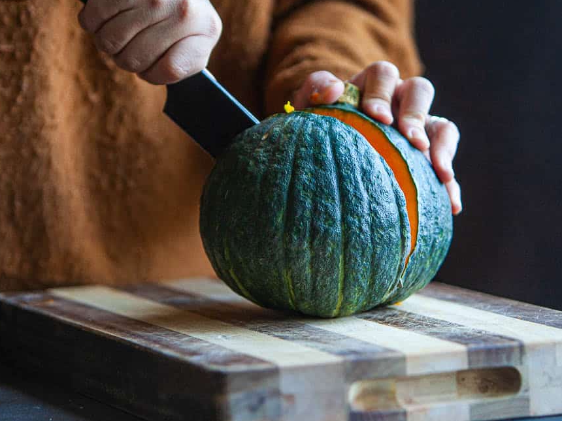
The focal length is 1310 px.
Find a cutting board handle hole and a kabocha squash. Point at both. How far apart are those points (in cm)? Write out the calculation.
Cutting board handle hole: at (434, 389), depth ≈ 85.5 cm
Kabocha squash: at (325, 214), depth ≈ 90.4 cm
Gap across the image ≈ 13.4 cm
Depth gap = 90.4 − 85.5 = 4.9 cm
Straight-line distance = √(gap across the image² + depth gap²) = √(13.4² + 4.9²) = 14.3 cm
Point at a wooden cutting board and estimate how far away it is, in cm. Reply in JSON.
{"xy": [317, 359], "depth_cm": 82.7}
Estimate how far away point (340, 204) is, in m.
0.909
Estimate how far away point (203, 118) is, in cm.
101.8
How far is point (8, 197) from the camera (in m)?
1.139
